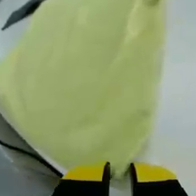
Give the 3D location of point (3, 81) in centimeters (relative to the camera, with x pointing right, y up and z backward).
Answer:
(-19.0, 3.0, -32.5)

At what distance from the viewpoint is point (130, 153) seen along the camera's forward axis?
0.13 m

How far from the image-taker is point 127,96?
14.5cm

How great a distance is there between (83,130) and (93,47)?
95mm

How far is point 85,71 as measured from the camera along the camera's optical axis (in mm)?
191

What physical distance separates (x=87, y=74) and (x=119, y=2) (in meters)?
0.11

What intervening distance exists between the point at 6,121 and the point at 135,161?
231 mm

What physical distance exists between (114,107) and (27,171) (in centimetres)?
14.0

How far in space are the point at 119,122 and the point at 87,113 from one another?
1.40 inches

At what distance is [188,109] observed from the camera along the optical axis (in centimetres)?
11.5

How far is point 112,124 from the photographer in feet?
0.47

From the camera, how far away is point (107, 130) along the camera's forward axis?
14.4 centimetres

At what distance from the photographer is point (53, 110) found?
0.20 m

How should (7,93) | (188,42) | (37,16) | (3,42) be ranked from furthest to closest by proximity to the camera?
(3,42), (37,16), (7,93), (188,42)

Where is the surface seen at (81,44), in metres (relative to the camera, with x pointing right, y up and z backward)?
(-0.022, 0.066, -0.216)

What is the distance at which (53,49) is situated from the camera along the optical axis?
254 mm

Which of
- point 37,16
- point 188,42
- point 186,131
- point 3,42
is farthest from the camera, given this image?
point 3,42

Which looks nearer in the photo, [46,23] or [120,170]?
[120,170]

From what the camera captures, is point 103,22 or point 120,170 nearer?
point 120,170

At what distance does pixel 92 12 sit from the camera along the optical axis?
238 millimetres

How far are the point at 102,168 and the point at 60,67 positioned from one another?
15.5cm

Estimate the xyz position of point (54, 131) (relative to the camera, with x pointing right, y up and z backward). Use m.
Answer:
(-0.045, -0.036, -0.182)

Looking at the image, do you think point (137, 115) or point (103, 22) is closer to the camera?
point (137, 115)
